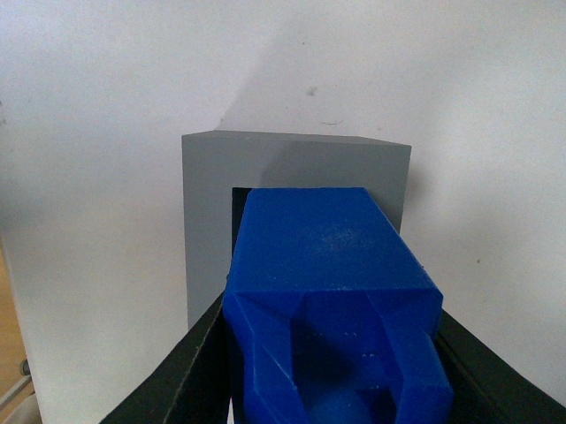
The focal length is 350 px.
<question>Please determine whether point (x=373, y=161) is closer to the camera than point (x=290, y=325). Reply YES or NO.</question>
<answer>NO</answer>
<question>the depth at point (x=42, y=233)?</question>
<answer>roughly 220 mm</answer>
<question>Out of point (x=230, y=65) and point (x=294, y=396), which is closer in?</question>
<answer>point (x=294, y=396)</answer>
<question>From the camera, how far is point (x=56, y=122)?</question>
<answer>roughly 204 mm</answer>
<question>How far is point (x=373, y=161) from point (x=42, y=233)?</question>
<answer>roughly 209 mm</answer>
<question>More than 50 mm between the camera and point (x=435, y=305)? Reply YES or NO.</question>
<answer>YES</answer>
